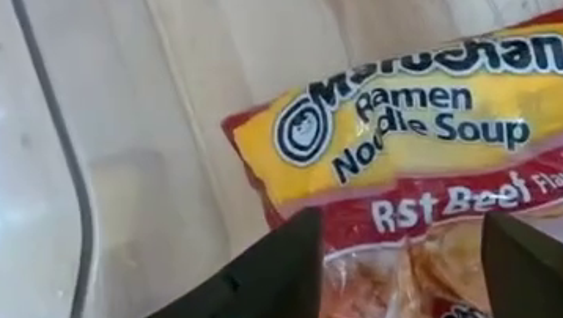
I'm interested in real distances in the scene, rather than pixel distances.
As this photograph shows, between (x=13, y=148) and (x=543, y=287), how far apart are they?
20.9cm

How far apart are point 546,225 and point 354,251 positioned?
5.5 centimetres

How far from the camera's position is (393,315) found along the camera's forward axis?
5.35 inches

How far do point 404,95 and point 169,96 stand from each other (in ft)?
0.326

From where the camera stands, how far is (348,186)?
0.147 meters

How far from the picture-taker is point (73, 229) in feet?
0.720

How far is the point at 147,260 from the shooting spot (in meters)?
0.213

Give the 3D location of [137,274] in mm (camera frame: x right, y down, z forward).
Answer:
(-56, 46, 215)

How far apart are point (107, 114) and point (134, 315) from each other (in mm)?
81

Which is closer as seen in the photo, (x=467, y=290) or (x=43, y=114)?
(x=467, y=290)

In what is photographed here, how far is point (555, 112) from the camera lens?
0.445ft

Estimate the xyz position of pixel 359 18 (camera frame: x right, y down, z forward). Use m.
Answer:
(0.029, -0.052, 0.184)

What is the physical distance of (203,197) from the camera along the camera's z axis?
0.673 ft

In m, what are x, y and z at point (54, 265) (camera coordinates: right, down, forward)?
(-0.090, 0.043, 0.223)

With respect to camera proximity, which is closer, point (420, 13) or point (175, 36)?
point (420, 13)

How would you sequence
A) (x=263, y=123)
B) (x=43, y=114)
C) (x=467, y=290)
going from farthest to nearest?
(x=43, y=114), (x=263, y=123), (x=467, y=290)

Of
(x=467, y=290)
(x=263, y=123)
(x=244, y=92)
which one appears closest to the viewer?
(x=467, y=290)

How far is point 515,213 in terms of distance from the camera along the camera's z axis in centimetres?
13.6

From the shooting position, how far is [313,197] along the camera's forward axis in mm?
152

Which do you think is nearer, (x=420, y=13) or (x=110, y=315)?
(x=420, y=13)

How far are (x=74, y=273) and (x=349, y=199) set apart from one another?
5.14 inches

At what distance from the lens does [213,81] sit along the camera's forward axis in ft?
0.655

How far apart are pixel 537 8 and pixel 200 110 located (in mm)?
130
